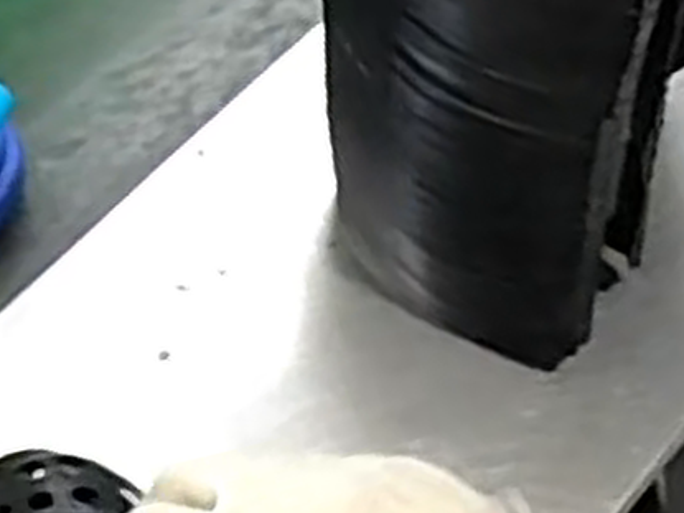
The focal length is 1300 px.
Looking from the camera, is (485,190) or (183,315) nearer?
(485,190)

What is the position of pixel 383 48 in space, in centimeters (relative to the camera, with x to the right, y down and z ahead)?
(1.4, -7.3, 46.9)

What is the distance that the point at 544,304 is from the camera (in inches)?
20.03

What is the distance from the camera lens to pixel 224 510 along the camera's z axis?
31.4cm

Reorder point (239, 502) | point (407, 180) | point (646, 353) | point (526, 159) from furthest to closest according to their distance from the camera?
point (646, 353) → point (407, 180) → point (526, 159) → point (239, 502)

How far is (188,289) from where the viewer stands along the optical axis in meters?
0.539

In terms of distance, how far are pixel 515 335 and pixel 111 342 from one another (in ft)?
0.528

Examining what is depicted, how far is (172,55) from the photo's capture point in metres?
0.635

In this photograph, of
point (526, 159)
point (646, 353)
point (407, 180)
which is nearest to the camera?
point (526, 159)

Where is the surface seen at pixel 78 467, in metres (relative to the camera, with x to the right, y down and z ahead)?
(-0.088, 0.070, 0.426)

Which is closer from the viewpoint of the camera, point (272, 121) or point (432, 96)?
point (432, 96)

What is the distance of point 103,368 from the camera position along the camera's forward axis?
1.688 ft

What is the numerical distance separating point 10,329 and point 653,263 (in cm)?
27.2

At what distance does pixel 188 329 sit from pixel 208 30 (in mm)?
183

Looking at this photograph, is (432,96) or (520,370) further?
(520,370)

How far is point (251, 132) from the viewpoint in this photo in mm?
578

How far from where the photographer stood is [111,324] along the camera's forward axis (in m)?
0.529

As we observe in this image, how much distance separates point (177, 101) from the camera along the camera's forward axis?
0.618 metres

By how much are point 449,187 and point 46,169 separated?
0.197 metres

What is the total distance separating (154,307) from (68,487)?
13.0cm

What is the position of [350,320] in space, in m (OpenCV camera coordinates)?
(0.003, 0.026, 0.534)

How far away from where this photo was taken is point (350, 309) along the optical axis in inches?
21.09

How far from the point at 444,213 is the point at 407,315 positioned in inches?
2.37
